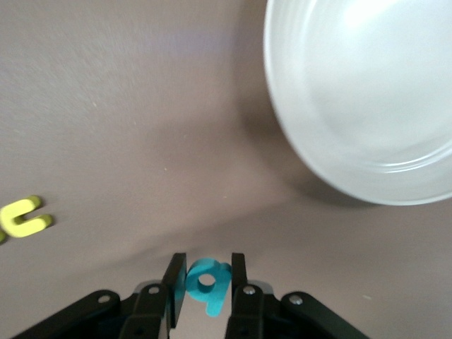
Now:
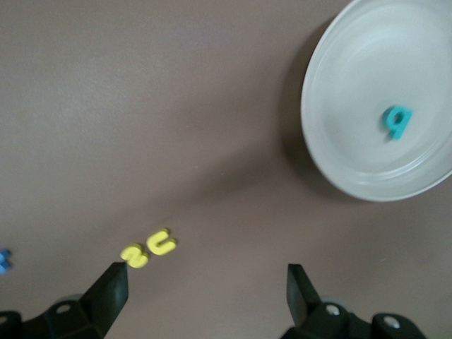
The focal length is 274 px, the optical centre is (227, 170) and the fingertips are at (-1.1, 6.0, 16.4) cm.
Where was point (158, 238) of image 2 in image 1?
[19, 211]
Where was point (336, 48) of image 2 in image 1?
out of view
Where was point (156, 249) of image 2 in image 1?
[13, 228]
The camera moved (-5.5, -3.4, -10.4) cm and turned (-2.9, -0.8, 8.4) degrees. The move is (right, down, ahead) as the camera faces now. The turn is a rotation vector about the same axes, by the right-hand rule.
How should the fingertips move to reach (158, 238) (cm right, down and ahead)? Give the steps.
Match in image 1: (19, 211)
Lens distortion: small
Corrected for the turn = (19, 211) rotated by (2.9, 0.8, -8.4) degrees = (34, 226)
Shift in x = 34 − 158 = -124 px
Pixels from centre = 34 − 227 = -193 px
Depth = (focal length × move right − pixels from centre × move ahead) ÷ shift = (274 × (-5.5) − (-193) × (-10.4)) ÷ (-124) = (-1507 − 2007.2) ÷ (-124) = -3514.2 ÷ (-124) = 28.3 cm
Right of the camera = (x − centre x) × depth ÷ focal length = (158 − 227) × 28.3 ÷ 274 = -7.1 cm
Down from the camera = (y − centre y) × depth ÷ focal length = (238 − 170) × 28.3 ÷ 274 = 7.0 cm
Offset = (right, down, depth) − fingertips = (-7.1, 7.0, 28.3) − (-1.1, 6.0, 16.4) = (-6.0, 1.0, 11.9) cm
Between the fingers? no
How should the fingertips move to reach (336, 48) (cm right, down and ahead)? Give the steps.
Match in image 1: out of view, so can't triangulate
Depth by eye ≈ 24.5 cm
Right of the camera = (x − centre x) × depth ÷ focal length = (336 − 227) × 24.5 ÷ 274 = 9.7 cm
Down from the camera = (y − centre y) × depth ÷ focal length = (48 − 170) × 24.5 ÷ 274 = -10.9 cm
Offset = (right, down, depth) − fingertips = (9.7, -10.9, 24.5) − (-1.1, 6.0, 16.4) = (10.8, -16.9, 8.1) cm
Between the fingers? no
